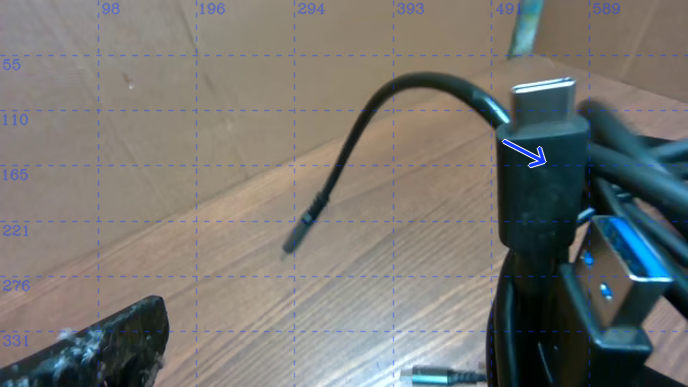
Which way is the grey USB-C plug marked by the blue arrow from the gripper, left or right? right
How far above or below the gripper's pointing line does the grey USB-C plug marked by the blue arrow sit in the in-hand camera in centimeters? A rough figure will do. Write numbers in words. up by five centimetres
